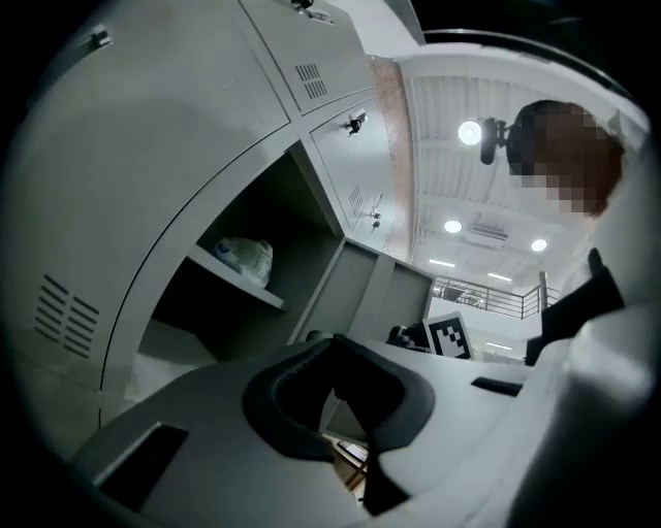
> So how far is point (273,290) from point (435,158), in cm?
457.2 cm
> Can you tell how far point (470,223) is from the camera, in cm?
362.0 cm
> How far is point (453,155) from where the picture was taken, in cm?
261.2 cm
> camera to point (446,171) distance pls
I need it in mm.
3078 mm
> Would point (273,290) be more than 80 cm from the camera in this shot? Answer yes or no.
no
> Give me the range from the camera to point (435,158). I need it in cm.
297.5 cm
